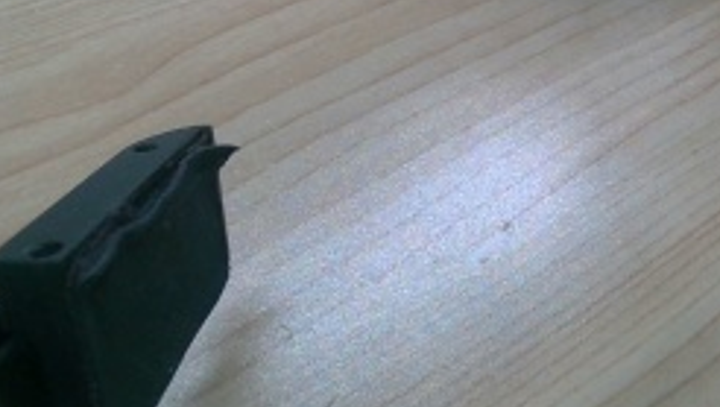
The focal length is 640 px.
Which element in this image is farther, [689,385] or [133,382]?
[689,385]

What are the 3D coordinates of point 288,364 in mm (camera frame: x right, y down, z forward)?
(-12, 29, 119)

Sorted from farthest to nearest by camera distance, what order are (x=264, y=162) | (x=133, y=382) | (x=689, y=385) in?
1. (x=264, y=162)
2. (x=689, y=385)
3. (x=133, y=382)

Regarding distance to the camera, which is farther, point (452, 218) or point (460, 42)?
point (460, 42)

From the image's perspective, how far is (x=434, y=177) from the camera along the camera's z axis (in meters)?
0.137

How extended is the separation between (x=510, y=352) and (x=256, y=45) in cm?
9.1

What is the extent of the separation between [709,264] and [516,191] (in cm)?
4.5

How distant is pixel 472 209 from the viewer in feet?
0.439

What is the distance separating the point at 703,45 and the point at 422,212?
95 millimetres

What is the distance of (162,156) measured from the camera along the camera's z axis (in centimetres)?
8.9

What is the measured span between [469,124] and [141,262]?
86 mm

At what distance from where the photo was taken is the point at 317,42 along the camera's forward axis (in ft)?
0.504

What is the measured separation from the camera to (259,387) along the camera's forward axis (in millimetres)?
117

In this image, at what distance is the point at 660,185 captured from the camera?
0.138m

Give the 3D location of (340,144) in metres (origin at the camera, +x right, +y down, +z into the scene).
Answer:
(-0.004, -0.013, 0.140)

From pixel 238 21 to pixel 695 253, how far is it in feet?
0.388

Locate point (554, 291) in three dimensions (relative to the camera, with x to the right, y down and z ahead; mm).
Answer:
(40, 18, 126)

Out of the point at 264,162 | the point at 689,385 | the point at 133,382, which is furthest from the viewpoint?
the point at 264,162

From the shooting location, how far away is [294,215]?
132 millimetres

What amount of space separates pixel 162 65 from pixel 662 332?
0.403 feet

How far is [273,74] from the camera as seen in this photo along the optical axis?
149mm

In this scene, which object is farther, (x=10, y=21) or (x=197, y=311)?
(x=10, y=21)

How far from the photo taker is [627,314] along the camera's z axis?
124mm
